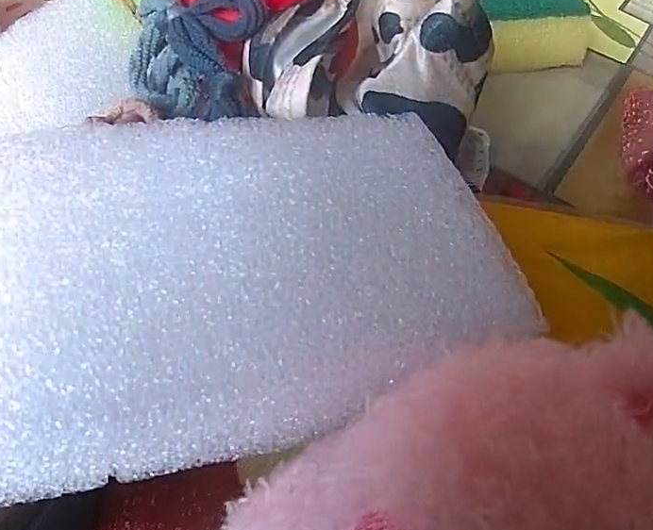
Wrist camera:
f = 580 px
How far back from the lens is the cow-print cloth near <401, 58>?
A: 125mm
B: 63mm
Answer: A
For this image, determine the depth of pixel <254, 285>.
A: 133mm
B: 78mm
C: 46mm
Answer: B
Estimate the camera's range to pixel <32, 95>.
A: 72mm
B: 133mm
Answer: B
In this picture, how far from the camera is the green-yellow sponge near <524, 16>?
A: 583mm
B: 328mm
C: 184mm
Answer: C
Pixel <592, 163> and pixel <327, 250>: which one is nearer to the camera?
A: pixel <592, 163>
B: pixel <327, 250>
Answer: B
